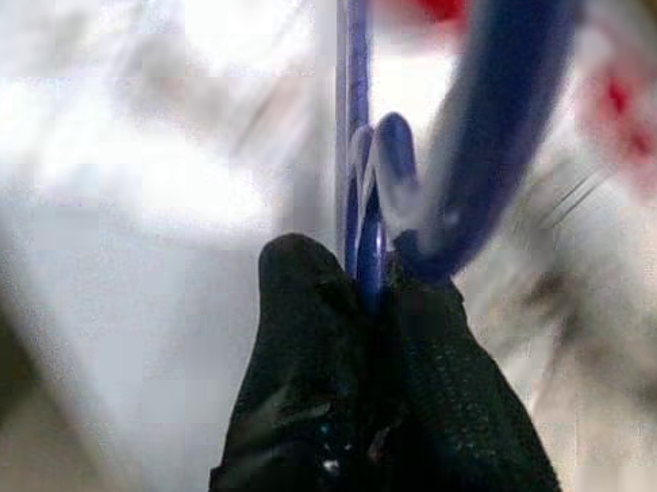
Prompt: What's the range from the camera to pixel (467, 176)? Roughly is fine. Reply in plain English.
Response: 7 cm, roughly.

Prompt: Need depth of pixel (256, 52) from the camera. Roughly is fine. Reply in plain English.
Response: Estimated at 33 cm.

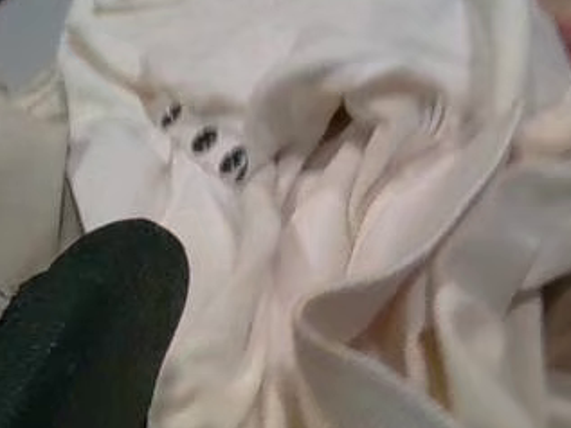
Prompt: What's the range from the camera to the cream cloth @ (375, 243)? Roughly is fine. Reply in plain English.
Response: 14 cm, roughly.

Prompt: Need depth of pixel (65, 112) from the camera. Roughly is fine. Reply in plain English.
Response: Estimated at 32 cm.

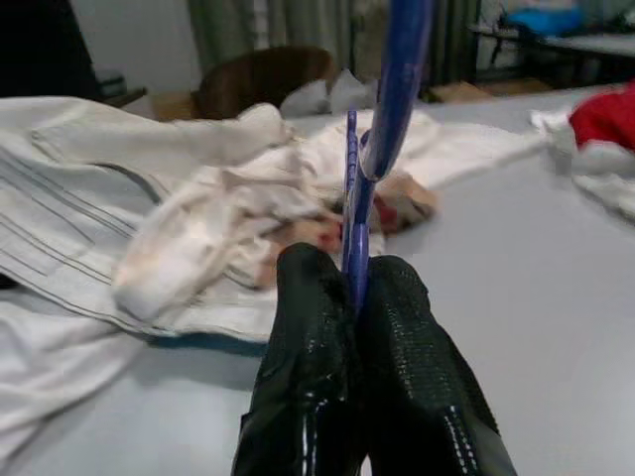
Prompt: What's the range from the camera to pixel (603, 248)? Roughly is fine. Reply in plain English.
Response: 31 cm, roughly.

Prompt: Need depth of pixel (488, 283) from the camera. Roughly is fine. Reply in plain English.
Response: Estimated at 29 cm.

